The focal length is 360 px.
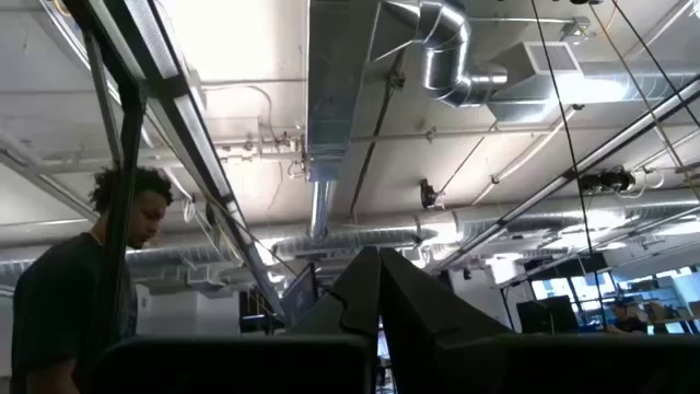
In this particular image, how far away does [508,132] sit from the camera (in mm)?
3101

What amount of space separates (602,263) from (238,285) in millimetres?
4727

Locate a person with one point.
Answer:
(93, 286)

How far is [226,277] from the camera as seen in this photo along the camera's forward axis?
4.515 meters

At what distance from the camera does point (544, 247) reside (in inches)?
181.22

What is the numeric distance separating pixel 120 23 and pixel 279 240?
3037mm

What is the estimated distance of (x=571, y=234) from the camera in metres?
4.509

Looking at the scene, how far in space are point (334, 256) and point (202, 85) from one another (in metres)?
2.552

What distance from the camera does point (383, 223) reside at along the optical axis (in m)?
4.090

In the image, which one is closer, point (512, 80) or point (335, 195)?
point (512, 80)

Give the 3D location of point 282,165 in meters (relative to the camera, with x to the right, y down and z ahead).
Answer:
(-0.559, -0.304, 3.069)

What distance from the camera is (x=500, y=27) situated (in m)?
2.213

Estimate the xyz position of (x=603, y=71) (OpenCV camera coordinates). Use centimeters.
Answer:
(160.2, -81.2, 221.4)

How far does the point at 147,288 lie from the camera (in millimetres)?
4688

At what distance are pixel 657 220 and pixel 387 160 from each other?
337.3 centimetres

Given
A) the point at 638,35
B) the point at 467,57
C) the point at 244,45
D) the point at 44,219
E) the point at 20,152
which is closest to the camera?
the point at 467,57

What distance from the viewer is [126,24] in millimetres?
1028
